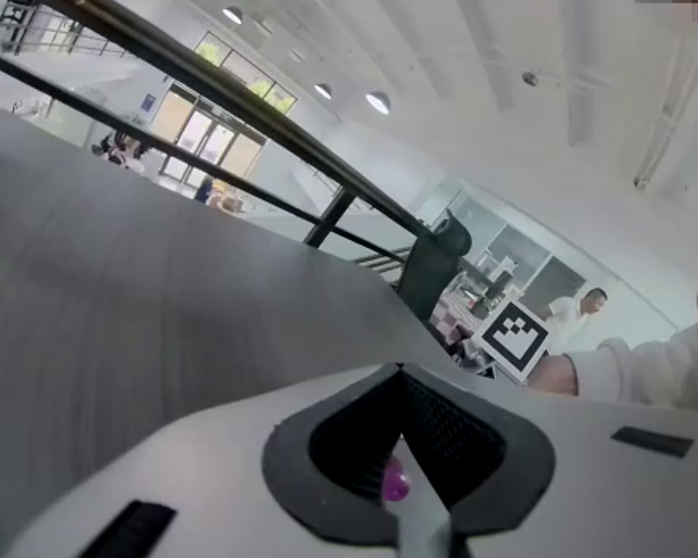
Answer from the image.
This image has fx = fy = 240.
What is the Euclidean distance between point x=620, y=182 and point x=280, y=62? (Unit: metres) Digits only. Answer: 8.21
Can you tell how much farther the camera is from point x=280, y=62 than from point x=420, y=271? (Unit: metres) Digits only. Answer: 4.05
How far back from the lens is point x=601, y=89? (Unit: metres) Digits only. Answer: 1.22
Where along the depth axis is point x=425, y=51, counting from the camera? (Unit: metres) Digits only. Answer: 3.02
Of the two, point x=247, y=286 and point x=620, y=182, which is closest to the camera? Answer: point x=247, y=286
What distance is there between point x=601, y=89 and point x=420, y=164? (Unit: metres) Digits only. Answer: 3.51
